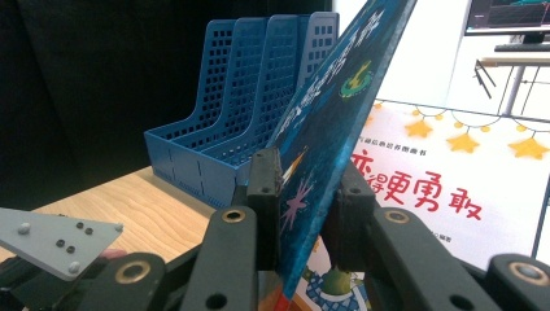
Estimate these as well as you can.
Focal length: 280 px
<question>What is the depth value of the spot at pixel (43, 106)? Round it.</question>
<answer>Approximately 1.0 meters.</answer>
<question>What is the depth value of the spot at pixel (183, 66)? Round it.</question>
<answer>Approximately 1.3 meters.</answer>
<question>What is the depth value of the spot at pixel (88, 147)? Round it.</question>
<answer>Approximately 1.1 meters.</answer>
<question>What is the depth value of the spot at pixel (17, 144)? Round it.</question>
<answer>Approximately 0.9 meters.</answer>
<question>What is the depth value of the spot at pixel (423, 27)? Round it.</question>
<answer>Approximately 1.6 meters.</answer>
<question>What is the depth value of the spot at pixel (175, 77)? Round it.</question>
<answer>Approximately 1.3 meters.</answer>
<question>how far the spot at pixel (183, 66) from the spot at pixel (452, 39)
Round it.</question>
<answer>Roughly 1.4 meters in a straight line.</answer>
